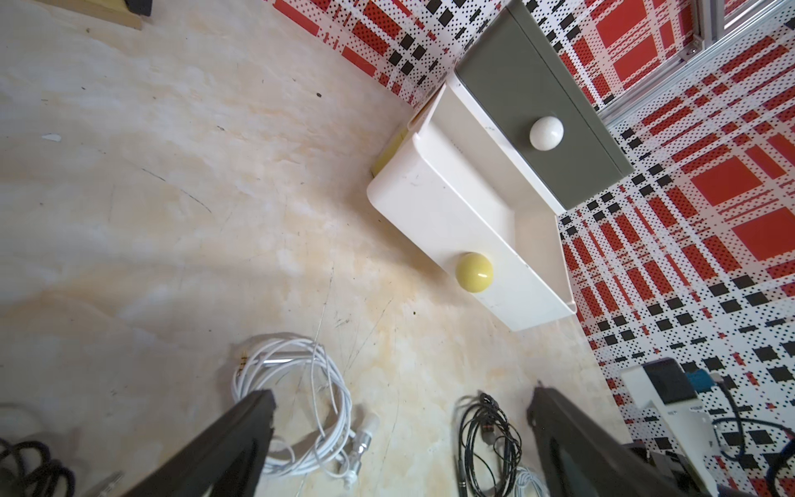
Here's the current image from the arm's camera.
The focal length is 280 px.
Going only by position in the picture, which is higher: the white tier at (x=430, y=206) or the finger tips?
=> In the picture, the white tier at (x=430, y=206) appears higher than the finger tips.
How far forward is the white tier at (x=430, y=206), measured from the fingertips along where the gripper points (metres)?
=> Approx. 0.131 metres.
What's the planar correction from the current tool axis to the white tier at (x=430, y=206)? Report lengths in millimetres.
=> It's 21 millimetres right and 20 millimetres up.
